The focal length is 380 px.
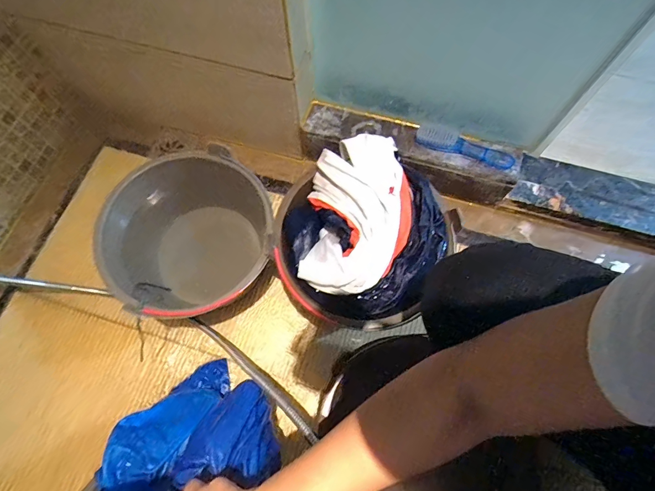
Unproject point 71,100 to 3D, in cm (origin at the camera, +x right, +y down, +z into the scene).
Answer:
(-55.3, -31.3, 81.0)

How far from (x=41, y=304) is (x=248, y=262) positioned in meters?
0.42

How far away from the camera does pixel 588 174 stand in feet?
2.59

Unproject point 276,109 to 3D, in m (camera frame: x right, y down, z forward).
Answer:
(-0.097, -0.259, 0.718)

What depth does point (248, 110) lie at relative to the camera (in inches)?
28.95

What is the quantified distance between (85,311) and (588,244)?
1.00 metres

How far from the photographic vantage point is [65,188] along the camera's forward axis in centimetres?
87.8

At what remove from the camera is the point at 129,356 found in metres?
0.70

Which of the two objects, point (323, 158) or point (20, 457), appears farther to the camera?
point (20, 457)

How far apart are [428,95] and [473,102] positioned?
0.326 ft

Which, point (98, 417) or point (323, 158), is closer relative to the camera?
point (323, 158)

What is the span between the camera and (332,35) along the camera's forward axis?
30.85 inches

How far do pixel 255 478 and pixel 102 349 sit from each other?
449 mm

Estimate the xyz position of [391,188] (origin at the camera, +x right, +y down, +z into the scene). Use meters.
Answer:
(0.092, -0.082, 0.539)

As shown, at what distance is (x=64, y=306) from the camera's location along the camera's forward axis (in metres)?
0.74

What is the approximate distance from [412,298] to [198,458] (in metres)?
0.36

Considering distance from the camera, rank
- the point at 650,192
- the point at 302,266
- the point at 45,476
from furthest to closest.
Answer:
the point at 650,192, the point at 45,476, the point at 302,266

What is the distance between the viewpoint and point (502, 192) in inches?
29.68

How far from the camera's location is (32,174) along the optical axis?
32.17 inches

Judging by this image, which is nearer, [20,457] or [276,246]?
[276,246]

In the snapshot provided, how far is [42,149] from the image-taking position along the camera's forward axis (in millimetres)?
817

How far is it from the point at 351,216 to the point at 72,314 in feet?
1.94

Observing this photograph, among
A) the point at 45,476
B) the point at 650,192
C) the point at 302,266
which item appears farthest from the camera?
the point at 650,192
